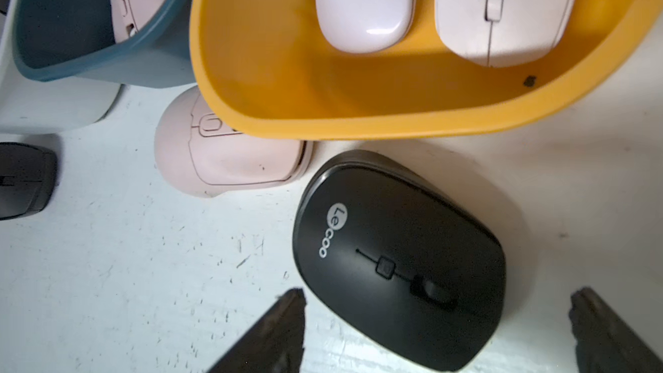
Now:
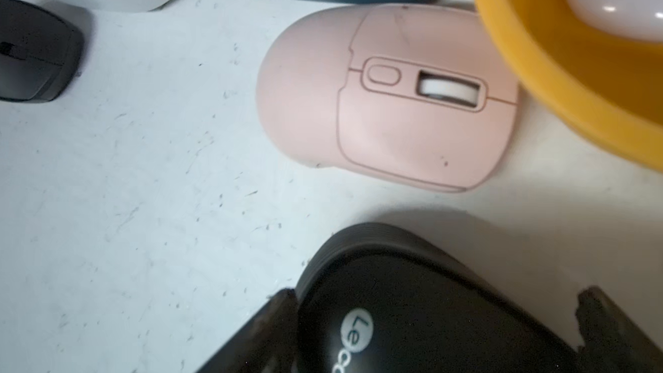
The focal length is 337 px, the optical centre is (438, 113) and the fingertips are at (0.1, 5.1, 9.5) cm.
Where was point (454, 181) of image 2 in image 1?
[273, 177]
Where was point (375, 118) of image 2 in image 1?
[213, 153]
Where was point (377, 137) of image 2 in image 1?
[218, 164]
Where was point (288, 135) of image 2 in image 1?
[178, 182]
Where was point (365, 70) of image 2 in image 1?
[201, 125]
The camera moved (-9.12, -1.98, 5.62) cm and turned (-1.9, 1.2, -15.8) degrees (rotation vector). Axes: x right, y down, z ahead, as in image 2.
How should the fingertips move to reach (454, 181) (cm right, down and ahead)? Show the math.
In image 1: (273, 177)
Lens distortion: small
Without the rotation = (273, 177) rotated by (1.9, -1.2, 15.8) degrees = (255, 118)
Shift in x = 255 - 454 = -199 px
Pixels from centre = 255 - 438 = -183 px
Depth = (focal length × move right - pixels from centre × move ahead) / shift = (337 × (-9.12) - (-183) × 5.62) / (-199) = (-3073.44 - (-1028.46)) / (-199) = -2044.98 / (-199) = 10.3 cm
Right of the camera ≈ 0.5 cm
Down from the camera ≈ 1.9 cm
Offset = (right, down, depth) - fingertips = (0.5, 1.9, 10.3) - (0.1, 5.1, 9.5) = (0.4, -3.2, 0.8) cm
Between the fingers? no
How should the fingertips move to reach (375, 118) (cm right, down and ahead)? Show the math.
In image 1: (213, 153)
Lens distortion: small
Without the rotation = (213, 153) rotated by (1.9, -1.2, 15.8) degrees = (202, 78)
Shift in x = 202 - 375 = -173 px
Pixels from centre = 202 - 438 = -236 px
Depth = (focal length × move right - pixels from centre × move ahead) / shift = (337 × (-9.12) - (-236) × 5.62) / (-173) = (-3073.44 - (-1326.32)) / (-173) = -1747.12 / (-173) = 10.1 cm
Right of the camera = (x - centre x) × depth / focal length = (375 - 438) × 10.1 / 337 = -1.9 cm
Down from the camera = (y - centre y) × depth / focal length = (118 - 113) × 10.1 / 337 = 0.1 cm
Offset = (right, down, depth) - fingertips = (-1.9, 0.1, 10.1) - (0.1, 5.1, 9.5) = (-2.0, -5.0, 0.6) cm
Between the fingers? no
